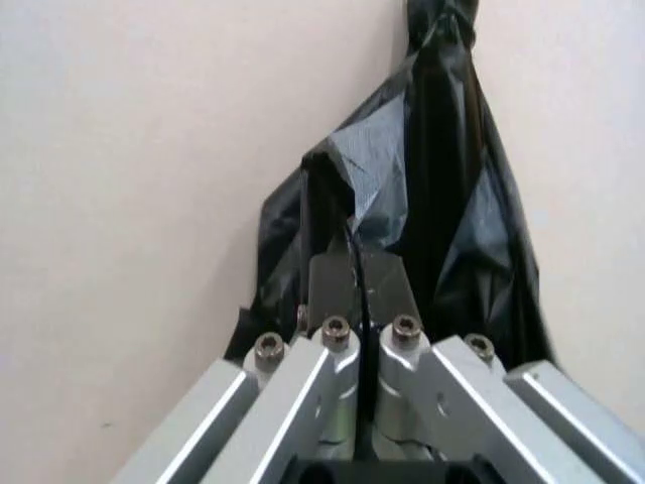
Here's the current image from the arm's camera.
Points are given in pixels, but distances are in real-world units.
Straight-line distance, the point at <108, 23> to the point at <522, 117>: 397 millimeters.
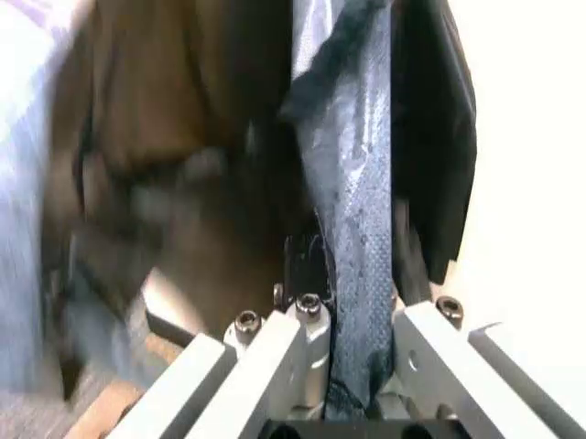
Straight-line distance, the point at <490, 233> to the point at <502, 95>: 122 millimeters.
